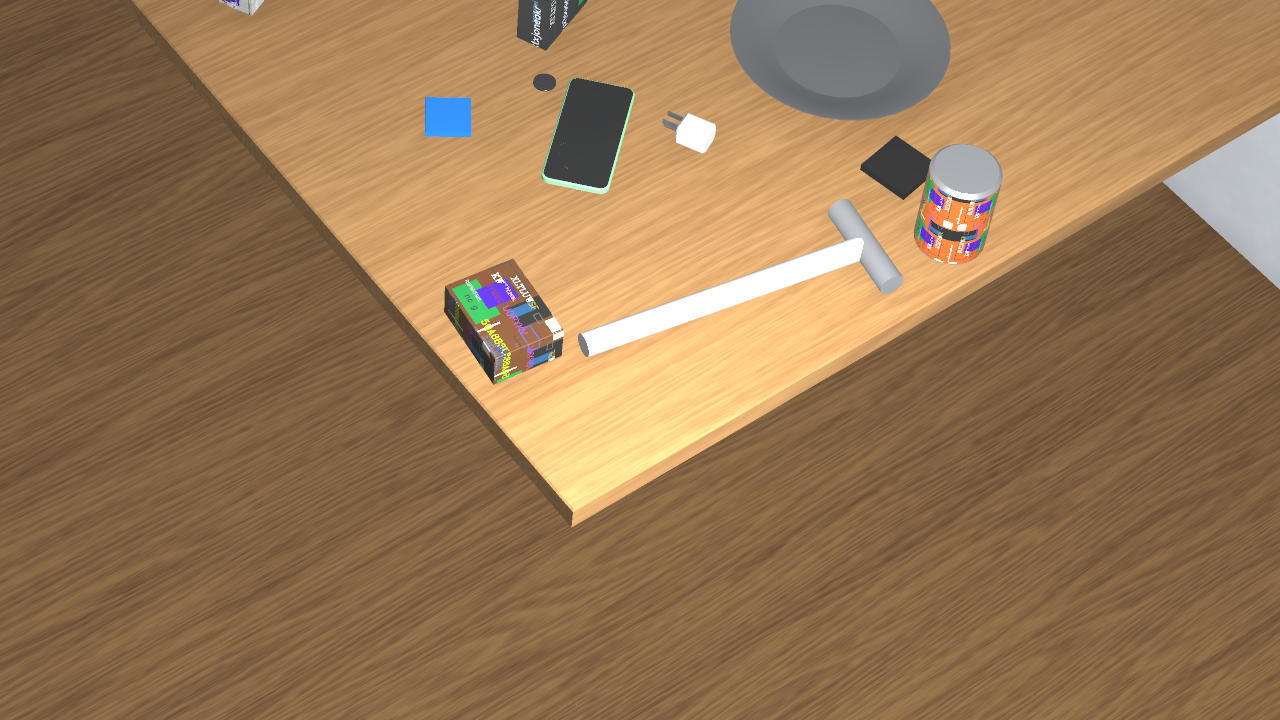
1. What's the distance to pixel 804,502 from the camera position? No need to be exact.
3.7m
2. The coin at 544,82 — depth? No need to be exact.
2.9m
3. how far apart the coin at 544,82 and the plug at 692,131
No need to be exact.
0.2m
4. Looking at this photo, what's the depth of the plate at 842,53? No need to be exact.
3.0m
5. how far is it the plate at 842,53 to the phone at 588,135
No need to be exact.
0.3m
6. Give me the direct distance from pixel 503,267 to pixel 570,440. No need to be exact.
0.2m
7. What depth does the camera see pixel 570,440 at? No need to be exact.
2.6m
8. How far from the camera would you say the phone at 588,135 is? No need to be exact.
2.9m
